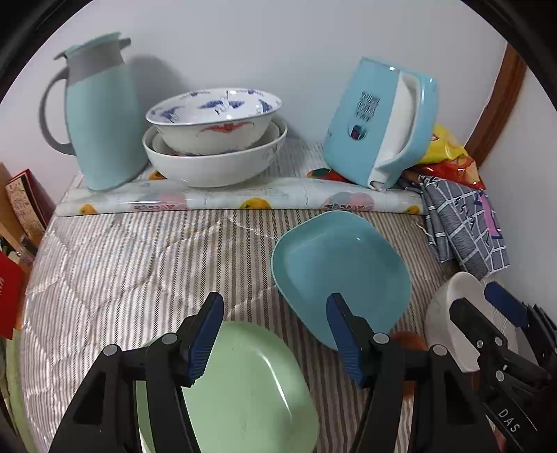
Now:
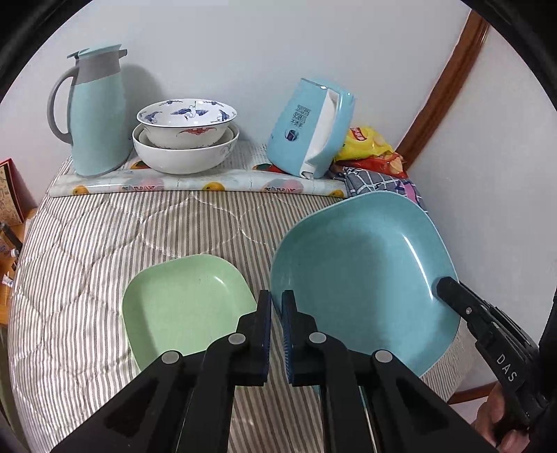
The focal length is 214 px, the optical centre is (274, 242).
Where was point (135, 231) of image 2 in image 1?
[149, 268]
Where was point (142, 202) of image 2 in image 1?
[160, 226]
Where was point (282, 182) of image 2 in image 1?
[348, 197]
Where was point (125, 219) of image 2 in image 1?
[138, 250]
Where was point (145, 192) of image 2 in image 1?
[164, 212]
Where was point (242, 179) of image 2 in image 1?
[294, 192]
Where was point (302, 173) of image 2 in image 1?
[371, 183]
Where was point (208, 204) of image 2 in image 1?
[248, 229]
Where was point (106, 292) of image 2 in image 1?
hidden
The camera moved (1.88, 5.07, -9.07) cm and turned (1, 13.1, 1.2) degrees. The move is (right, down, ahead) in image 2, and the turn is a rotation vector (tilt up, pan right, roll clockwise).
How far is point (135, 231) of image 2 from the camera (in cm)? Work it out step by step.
Same point in image 1: (149, 268)
Lens distortion: too large to triangulate
Estimated depth ≈ 25.9 cm
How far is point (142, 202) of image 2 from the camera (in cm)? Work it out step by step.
Same point in image 1: (160, 226)
Lens distortion: too large to triangulate
Estimated depth ≈ 28.8 cm
